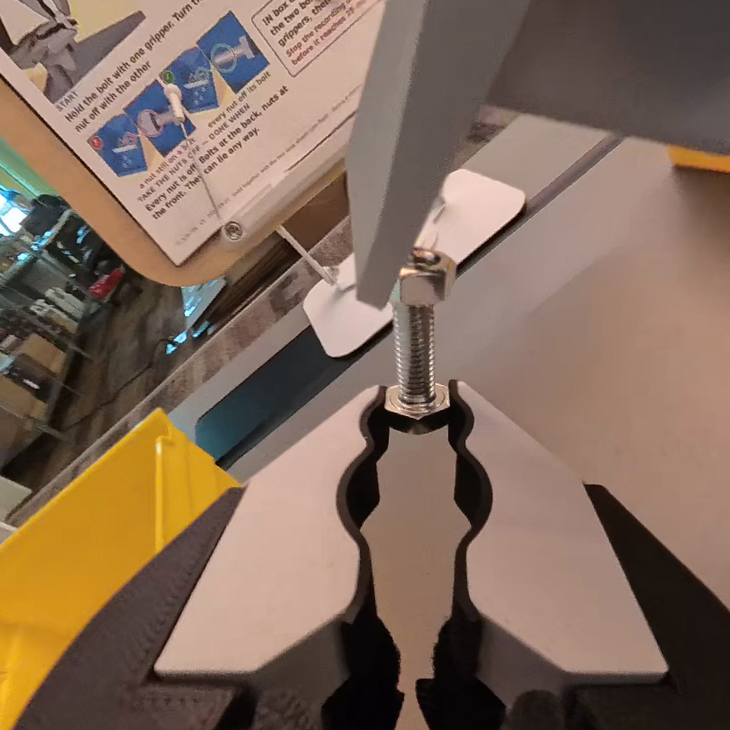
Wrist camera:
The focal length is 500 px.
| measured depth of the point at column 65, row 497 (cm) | 35.4 |
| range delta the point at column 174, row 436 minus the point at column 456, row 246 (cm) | -12.4 |
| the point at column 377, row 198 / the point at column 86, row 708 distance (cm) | 8.1 |
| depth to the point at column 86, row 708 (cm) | 5.9 |
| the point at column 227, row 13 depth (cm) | 36.2 |
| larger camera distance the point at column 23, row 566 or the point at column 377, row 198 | point at column 23, row 566 |
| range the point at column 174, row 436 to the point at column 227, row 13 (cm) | 26.9 |
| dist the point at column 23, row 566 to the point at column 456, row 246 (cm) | 41.9 |
